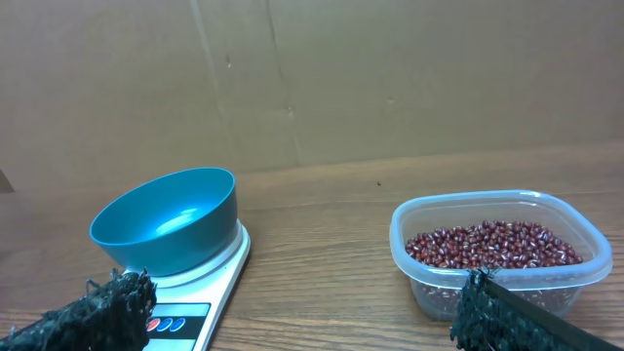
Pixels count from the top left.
distance, fingertips to the bowl at pixel <172, 219> ... 400 mm
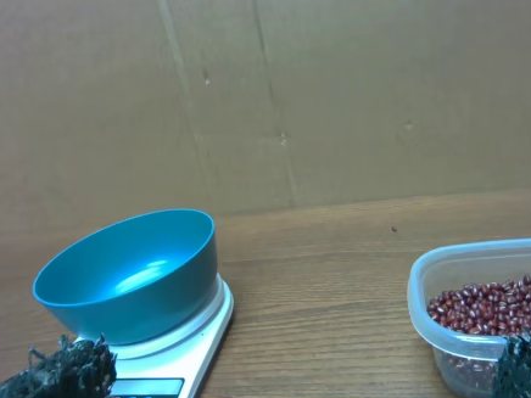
distance, fingertips to the scale at pixel <195, 353> ... 285 mm
